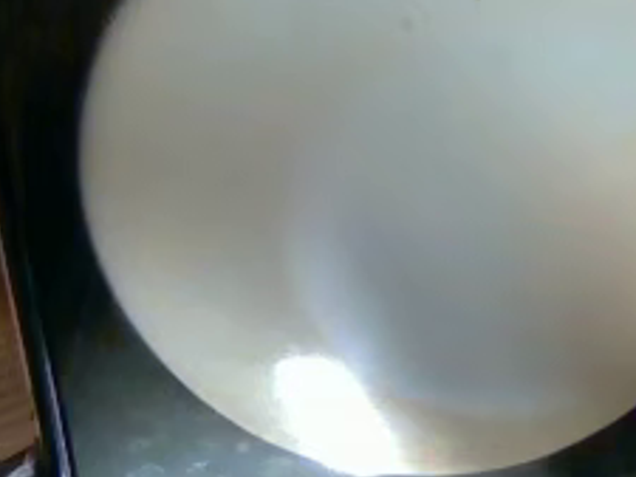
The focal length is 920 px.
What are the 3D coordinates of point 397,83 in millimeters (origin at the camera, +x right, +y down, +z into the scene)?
(7, -14, 79)

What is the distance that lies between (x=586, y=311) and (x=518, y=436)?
0.052 feet

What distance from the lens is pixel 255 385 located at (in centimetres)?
9.4

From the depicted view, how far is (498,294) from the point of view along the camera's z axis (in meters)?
0.09

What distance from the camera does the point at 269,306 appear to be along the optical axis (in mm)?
89

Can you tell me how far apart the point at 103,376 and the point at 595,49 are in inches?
2.23

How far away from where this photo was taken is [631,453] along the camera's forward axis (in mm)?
94

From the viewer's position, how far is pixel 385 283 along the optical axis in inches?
3.44

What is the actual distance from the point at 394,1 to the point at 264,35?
0.037 feet

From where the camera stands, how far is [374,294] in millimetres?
88

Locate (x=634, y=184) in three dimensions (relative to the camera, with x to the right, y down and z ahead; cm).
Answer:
(2.9, -0.5, 8.2)

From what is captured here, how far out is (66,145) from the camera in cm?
8.4

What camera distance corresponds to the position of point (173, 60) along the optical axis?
8.0 centimetres

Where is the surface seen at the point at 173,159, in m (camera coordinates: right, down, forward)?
(-0.013, -0.007, 0.084)

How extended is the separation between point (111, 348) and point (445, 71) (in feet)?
0.14

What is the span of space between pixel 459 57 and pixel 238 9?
0.02 metres

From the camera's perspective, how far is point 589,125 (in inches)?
3.14
